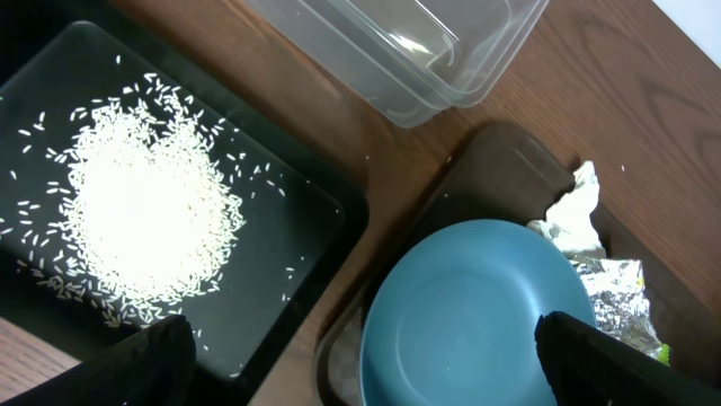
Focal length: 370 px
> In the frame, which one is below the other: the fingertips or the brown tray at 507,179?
The fingertips.
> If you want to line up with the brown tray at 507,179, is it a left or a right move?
Right.
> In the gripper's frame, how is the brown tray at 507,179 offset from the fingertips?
Right 137 mm, down 61 mm, forward 252 mm.
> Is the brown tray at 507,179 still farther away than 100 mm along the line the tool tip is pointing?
Yes.
